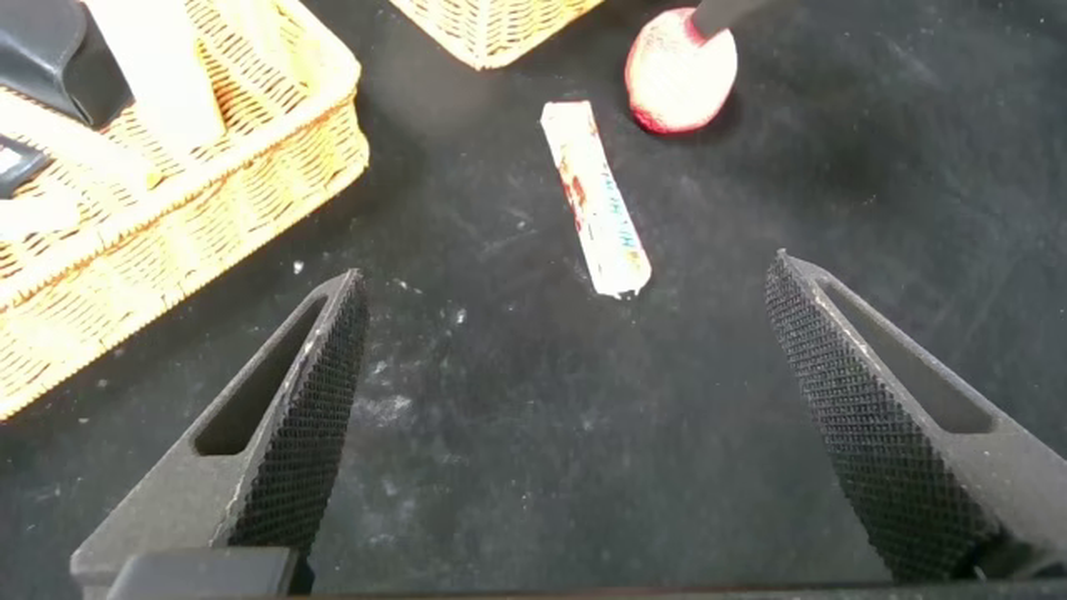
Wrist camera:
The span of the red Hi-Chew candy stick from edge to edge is 2.9 centimeters.
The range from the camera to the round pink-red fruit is 31.6 centimeters.
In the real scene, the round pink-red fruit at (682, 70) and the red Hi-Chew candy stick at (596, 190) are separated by 8.9 centimeters, point to point.
